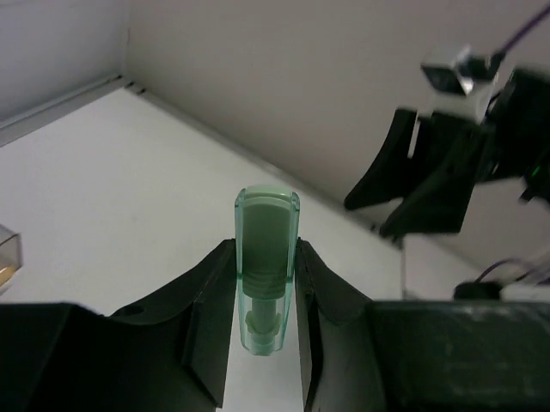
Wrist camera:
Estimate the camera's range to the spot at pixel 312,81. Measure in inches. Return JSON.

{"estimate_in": 26.8}

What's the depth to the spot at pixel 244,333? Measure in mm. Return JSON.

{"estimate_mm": 163}

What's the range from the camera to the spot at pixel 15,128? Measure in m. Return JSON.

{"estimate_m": 0.526}

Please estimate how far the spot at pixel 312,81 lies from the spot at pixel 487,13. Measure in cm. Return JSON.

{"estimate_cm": 31.0}

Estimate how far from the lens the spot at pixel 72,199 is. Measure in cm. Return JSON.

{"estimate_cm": 47.8}

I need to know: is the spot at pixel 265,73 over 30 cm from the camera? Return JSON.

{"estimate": true}

